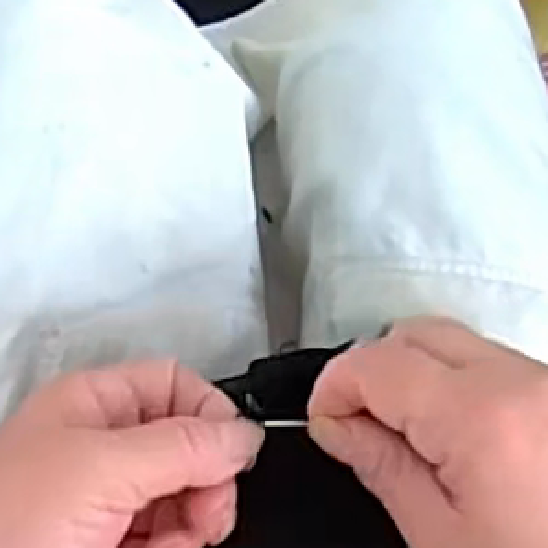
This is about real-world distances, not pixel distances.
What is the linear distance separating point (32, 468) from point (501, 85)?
24.6 cm

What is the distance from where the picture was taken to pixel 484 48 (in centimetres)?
45.1

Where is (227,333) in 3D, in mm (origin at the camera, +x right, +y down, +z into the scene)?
(-19, 24, 453)

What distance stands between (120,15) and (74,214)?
0.292 ft

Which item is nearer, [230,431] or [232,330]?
[230,431]

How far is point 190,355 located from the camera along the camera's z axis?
0.437 metres

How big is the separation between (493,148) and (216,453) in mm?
173

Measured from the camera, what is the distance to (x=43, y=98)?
42.0 centimetres

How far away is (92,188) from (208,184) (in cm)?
5.2

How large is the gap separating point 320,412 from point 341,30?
0.178 meters

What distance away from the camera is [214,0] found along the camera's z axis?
0.616 m

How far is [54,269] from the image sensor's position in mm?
418

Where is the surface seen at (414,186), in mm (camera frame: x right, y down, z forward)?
(57, -36, 443)

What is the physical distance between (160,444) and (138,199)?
12.5cm

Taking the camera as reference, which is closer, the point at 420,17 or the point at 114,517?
the point at 114,517

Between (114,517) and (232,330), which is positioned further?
(232,330)

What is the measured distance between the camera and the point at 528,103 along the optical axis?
458mm

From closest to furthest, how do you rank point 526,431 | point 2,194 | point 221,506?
point 526,431 < point 221,506 < point 2,194

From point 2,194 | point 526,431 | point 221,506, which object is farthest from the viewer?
point 2,194

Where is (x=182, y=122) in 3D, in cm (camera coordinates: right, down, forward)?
(-3.7, -6.2, 44.6)

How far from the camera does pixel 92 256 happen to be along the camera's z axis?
1.391ft

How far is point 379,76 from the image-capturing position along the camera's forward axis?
449mm

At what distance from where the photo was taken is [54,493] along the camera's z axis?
12.67 inches
